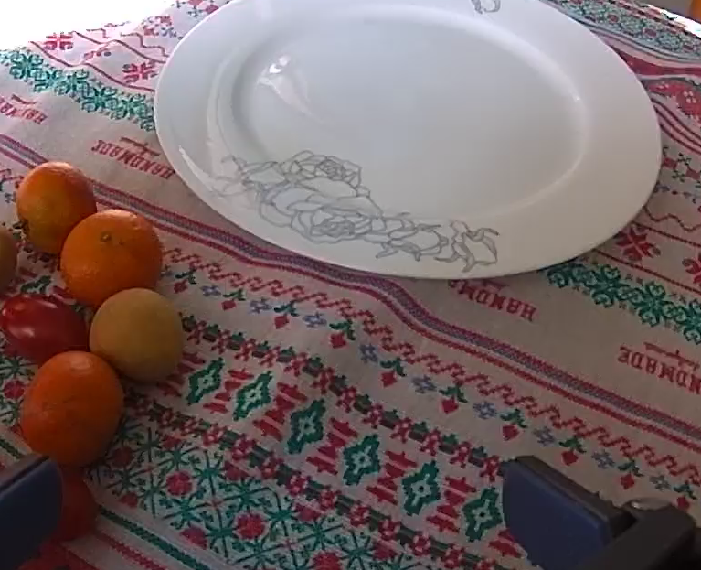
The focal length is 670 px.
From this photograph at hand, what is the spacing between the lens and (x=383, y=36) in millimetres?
303

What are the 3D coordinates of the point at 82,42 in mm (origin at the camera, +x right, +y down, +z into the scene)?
(-131, -122, 305)

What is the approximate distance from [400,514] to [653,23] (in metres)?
0.305

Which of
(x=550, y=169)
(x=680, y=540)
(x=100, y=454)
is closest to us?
(x=680, y=540)

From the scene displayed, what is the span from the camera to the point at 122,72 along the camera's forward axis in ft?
0.954

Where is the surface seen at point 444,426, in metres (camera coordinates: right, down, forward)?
(0.027, 0.040, 0.190)

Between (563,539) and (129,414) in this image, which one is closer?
(563,539)

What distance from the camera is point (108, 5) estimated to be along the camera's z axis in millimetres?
327

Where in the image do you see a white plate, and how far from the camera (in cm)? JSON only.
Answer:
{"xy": [408, 115], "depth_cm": 26.9}

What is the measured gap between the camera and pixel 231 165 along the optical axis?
0.236 m

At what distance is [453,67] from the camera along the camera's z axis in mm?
290

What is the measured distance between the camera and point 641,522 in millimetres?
82

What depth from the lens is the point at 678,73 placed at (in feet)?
0.987

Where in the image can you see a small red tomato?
(72, 502)

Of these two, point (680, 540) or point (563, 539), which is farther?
point (563, 539)

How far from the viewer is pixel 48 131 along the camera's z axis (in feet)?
0.859

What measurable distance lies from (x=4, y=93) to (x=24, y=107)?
0.017 meters

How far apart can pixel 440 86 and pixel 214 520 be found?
200mm

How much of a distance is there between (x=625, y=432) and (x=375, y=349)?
0.080 m
